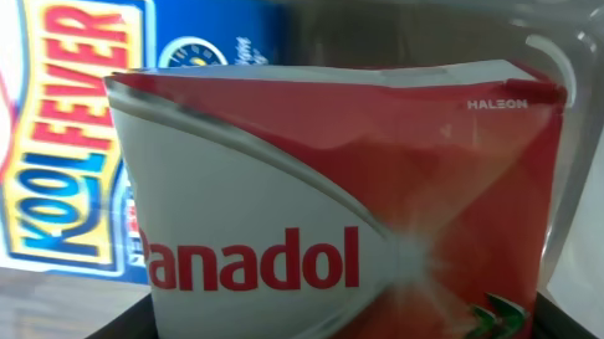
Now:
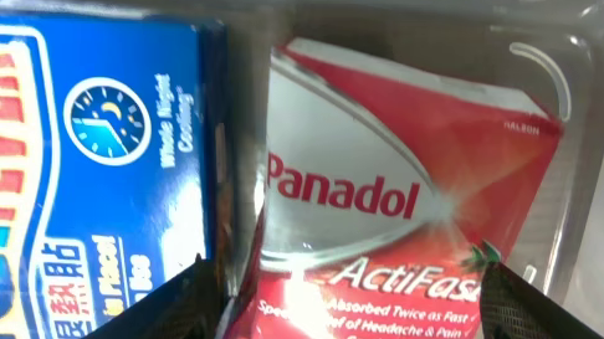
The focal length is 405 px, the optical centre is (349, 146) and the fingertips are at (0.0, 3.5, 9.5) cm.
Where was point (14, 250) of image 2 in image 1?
[107, 175]
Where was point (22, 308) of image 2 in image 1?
[108, 224]
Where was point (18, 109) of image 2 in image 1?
[124, 58]
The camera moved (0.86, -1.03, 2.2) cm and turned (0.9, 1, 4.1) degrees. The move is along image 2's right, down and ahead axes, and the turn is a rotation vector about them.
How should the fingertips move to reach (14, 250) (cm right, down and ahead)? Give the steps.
Same point in image 1: (107, 175)
Lens distortion: small
With the camera's turn undone = (107, 175) rotated by (-0.9, -1, -4.1) degrees = (100, 199)
Shift in x = 100 - 14 = 86 px
Pixels from centre = 100 - 349 = -249 px
Depth = (focal length · move right - pixels from centre · move ahead) / shift = (405 · 0.86 - (-249) · 2.2) / 86 = (348.3 - (-547.8)) / 86 = 896.1 / 86 = 10.4 cm
Right of the camera = (x - centre x) · depth / focal length = (14 - 349) · 10.4 / 405 = -8.6 cm
Down from the camera = (y - centre y) · depth / focal length = (250 - 146) · 10.4 / 405 = 2.7 cm
From the fingertips = (right, down, depth) - fingertips = (-8.6, 2.7, 10.4) - (0.0, 3.5, 9.5) = (-8.6, -0.8, 0.9) cm
Between the fingers? no
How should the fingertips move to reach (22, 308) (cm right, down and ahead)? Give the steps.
Same point in image 1: (108, 224)
Lens distortion: small
With the camera's turn undone = (108, 224) rotated by (-0.9, -1, -4.1) degrees = (104, 249)
Shift in x = 104 - 22 = 82 px
Pixels from centre = 104 - 349 = -245 px
Depth = (focal length · move right - pixels from centre · move ahead) / shift = (405 · 0.86 - (-245) · 2.2) / 82 = (348.3 - (-539)) / 82 = 887.3 / 82 = 10.8 cm
Right of the camera = (x - centre x) · depth / focal length = (22 - 349) · 10.8 / 405 = -8.7 cm
Down from the camera = (y - centre y) · depth / focal length = (308 - 146) · 10.8 / 405 = 4.3 cm
From the fingertips = (right, down, depth) - fingertips = (-8.7, 4.3, 10.8) - (0.0, 3.5, 9.5) = (-8.7, 0.8, 1.3) cm
Between the fingers? no
